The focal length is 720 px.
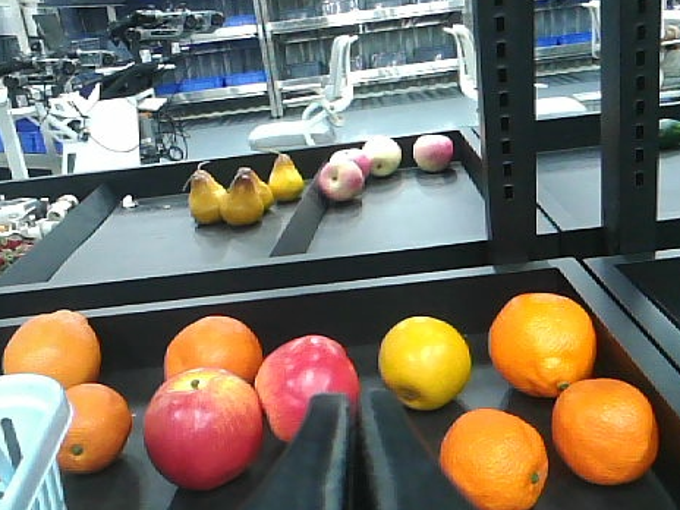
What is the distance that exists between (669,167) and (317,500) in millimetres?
1336

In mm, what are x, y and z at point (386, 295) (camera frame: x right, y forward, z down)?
(52, 811, 46)

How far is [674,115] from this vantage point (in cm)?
143.5

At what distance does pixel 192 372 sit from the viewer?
23.33 inches

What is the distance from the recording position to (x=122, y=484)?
1.996 feet

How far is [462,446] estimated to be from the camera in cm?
50.4

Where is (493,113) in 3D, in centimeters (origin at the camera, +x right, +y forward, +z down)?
(15.7, 75.3, -14.5)

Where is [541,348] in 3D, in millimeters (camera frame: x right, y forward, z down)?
(172, 623, 80)

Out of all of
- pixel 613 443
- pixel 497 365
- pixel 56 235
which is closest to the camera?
pixel 613 443

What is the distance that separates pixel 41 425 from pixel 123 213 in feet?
3.577

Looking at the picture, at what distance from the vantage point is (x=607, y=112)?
76.6 cm

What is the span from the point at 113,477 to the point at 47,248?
2.203ft

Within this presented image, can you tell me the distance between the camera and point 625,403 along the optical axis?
528 millimetres

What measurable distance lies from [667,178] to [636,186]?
0.508m

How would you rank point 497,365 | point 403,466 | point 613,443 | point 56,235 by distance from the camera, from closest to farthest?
point 403,466 < point 613,443 < point 497,365 < point 56,235

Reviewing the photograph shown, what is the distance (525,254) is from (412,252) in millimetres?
145

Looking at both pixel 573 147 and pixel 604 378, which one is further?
pixel 573 147

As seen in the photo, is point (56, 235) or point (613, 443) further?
point (56, 235)

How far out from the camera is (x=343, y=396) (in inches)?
4.41

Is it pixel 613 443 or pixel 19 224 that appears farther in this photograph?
pixel 19 224

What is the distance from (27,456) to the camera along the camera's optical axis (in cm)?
38.3

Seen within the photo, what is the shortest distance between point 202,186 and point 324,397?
47.98 inches

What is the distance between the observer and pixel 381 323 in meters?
0.828
